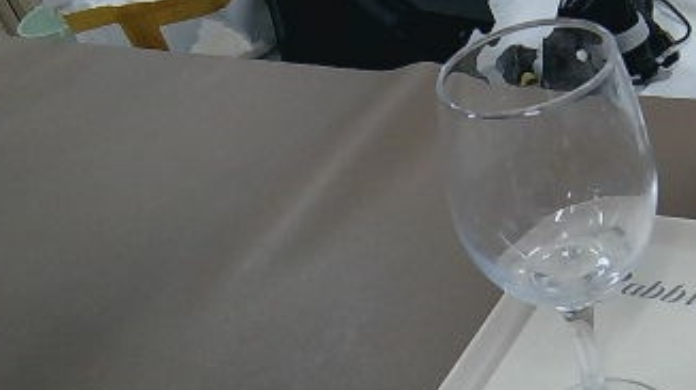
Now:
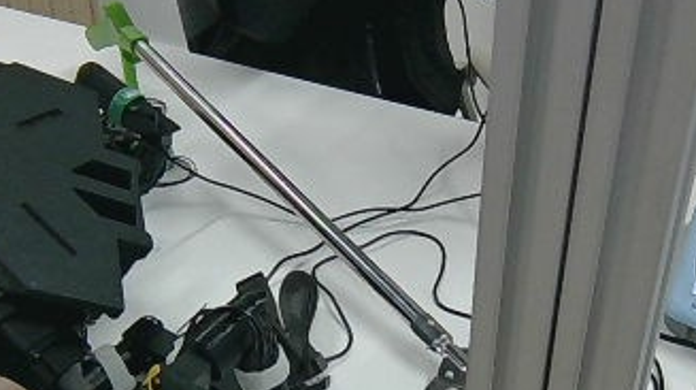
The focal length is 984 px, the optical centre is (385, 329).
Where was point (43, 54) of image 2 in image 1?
out of view
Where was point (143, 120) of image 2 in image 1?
out of view
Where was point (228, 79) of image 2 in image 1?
out of view
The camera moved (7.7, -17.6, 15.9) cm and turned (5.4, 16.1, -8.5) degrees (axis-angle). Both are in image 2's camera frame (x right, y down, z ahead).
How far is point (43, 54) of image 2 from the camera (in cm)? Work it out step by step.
In image 1: out of view, so can't triangulate
Depth ≈ 131.4 cm
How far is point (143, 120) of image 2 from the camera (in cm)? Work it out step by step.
In image 1: out of view, so can't triangulate
Depth ≈ 98.5 cm
